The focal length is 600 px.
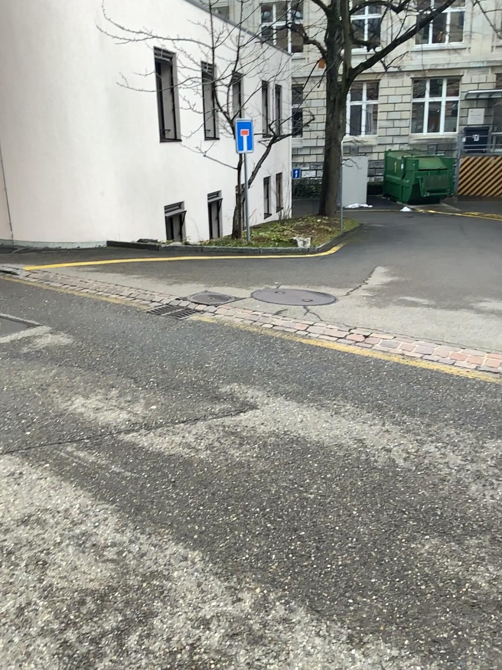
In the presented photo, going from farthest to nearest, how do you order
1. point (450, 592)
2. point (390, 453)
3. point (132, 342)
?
point (132, 342), point (390, 453), point (450, 592)

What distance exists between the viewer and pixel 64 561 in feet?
7.91

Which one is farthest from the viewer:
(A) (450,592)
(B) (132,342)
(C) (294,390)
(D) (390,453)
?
(B) (132,342)

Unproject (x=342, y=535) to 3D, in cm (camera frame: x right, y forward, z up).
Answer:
(39, 262, -86)

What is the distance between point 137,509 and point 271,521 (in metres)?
0.61

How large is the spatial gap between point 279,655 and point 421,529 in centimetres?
94

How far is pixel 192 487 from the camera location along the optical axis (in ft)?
9.67

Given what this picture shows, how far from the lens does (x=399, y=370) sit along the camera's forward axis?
4.44 meters

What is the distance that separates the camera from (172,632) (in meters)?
2.09

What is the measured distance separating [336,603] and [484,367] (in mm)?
2790

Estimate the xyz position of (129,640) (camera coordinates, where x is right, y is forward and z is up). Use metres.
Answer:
(-0.41, 2.05, -1.03)

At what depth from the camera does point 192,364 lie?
14.7 ft

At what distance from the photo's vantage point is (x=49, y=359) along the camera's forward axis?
4488 millimetres

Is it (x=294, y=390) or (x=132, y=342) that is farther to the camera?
(x=132, y=342)

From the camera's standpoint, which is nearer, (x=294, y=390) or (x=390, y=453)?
(x=390, y=453)

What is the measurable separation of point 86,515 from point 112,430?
830mm

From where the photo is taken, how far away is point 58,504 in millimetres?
2778

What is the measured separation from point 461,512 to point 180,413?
1.71 m

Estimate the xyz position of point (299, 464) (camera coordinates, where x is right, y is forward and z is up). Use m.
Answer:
(0.25, 3.17, -0.68)

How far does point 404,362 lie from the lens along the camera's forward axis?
4606 mm

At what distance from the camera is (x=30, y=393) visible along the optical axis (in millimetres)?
3905

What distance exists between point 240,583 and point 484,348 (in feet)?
11.0
